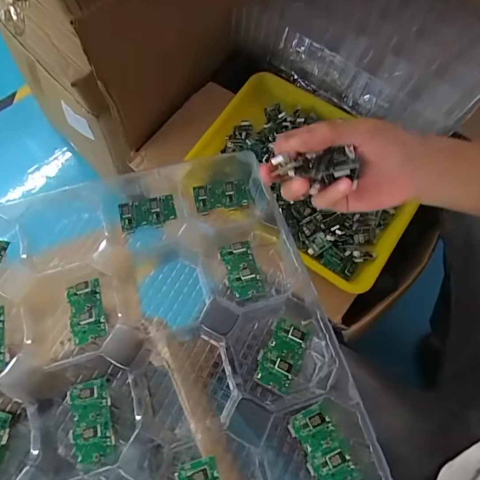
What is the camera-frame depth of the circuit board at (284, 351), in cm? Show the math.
Edge pixels: (298, 325), (265, 386)
Real span parallel to the image plane ≈ 5.9 cm
Span in the image = √((298 − 265)² + (386 − 325)²) = 69 px
Focal length ≈ 350 px
Distance from the camera = focal length × real span / span in the image = 350 × 5.9 / 69 = 29.9 cm
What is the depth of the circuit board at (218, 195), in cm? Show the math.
Edge pixels: (194, 201), (249, 191)
Real span parallel to the image plane ≈ 5.9 cm
Span in the image = √((249 − 194)² + (201 − 191)²) = 56 px
Distance from the camera = focal length × real span / span in the image = 350 × 5.9 / 56 = 36.9 cm
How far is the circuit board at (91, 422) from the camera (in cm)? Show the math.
Edge pixels: (86, 381), (96, 466)
Real span parallel to the image plane ≈ 6.7 cm
Span in the image = √((96 − 86)² + (466 − 381)²) = 86 px
Distance from the camera = focal length × real span / span in the image = 350 × 6.7 / 86 = 27.3 cm
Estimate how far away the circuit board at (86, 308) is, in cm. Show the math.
Edge pixels: (79, 282), (91, 342)
Real span parallel to the image plane ≈ 5.4 cm
Span in the image = √((91 − 79)² + (342 − 282)²) = 61 px
Distance from the camera = focal length × real span / span in the image = 350 × 5.4 / 61 = 31.0 cm
